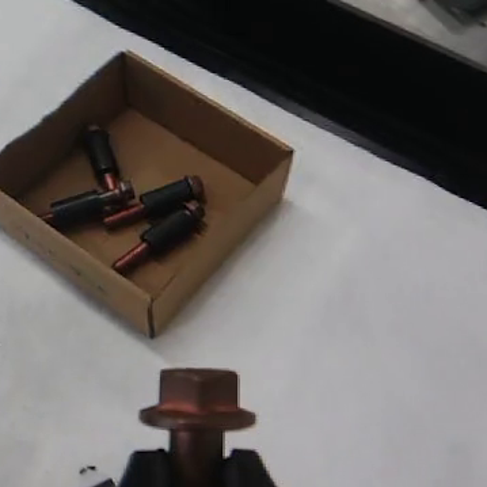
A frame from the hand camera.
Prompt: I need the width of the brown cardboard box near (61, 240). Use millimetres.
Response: About 157 mm

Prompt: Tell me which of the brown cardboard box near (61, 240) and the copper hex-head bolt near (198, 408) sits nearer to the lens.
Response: The copper hex-head bolt

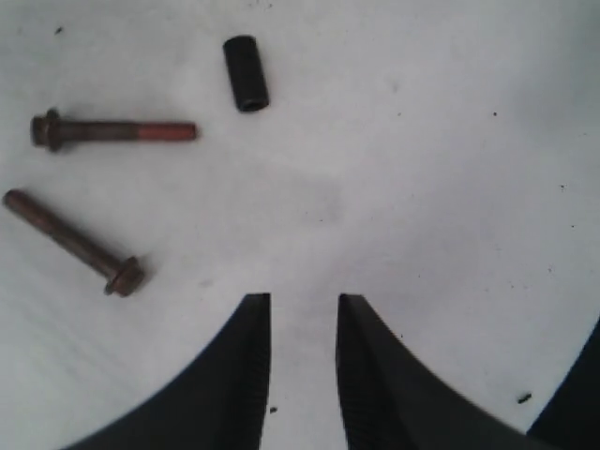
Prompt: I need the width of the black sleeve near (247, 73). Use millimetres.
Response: About 19 mm

